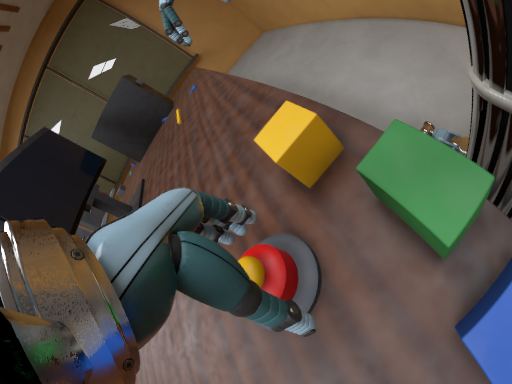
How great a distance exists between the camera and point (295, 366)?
17.9 cm

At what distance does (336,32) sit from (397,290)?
2451 millimetres

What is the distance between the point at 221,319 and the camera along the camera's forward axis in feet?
0.938

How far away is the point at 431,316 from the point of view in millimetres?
116

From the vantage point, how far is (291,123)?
23.8 centimetres

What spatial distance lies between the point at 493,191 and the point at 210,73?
1.309m

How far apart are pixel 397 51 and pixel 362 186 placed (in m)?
1.603

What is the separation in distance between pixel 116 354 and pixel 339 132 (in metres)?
0.304

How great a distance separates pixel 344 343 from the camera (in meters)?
0.160

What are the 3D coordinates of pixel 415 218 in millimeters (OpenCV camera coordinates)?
(108, 18, 119)

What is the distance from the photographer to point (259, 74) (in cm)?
256.2

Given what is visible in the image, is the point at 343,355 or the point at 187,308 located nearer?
the point at 343,355

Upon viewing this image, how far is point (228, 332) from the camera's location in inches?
10.44

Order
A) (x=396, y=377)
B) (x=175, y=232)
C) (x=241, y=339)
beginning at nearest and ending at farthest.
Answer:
(x=175, y=232) → (x=396, y=377) → (x=241, y=339)

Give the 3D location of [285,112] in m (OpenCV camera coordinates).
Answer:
(0.037, -0.098, 0.256)

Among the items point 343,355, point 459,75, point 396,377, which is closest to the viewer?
point 396,377

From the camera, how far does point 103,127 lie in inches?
53.55

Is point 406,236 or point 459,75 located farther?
point 459,75

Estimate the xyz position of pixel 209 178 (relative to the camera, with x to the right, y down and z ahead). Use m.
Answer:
(-0.108, -0.031, 0.496)

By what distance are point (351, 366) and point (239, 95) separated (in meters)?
0.643

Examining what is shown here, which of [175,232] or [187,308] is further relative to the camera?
[187,308]

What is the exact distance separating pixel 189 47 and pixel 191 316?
4.182 m

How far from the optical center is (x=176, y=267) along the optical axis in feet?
0.237
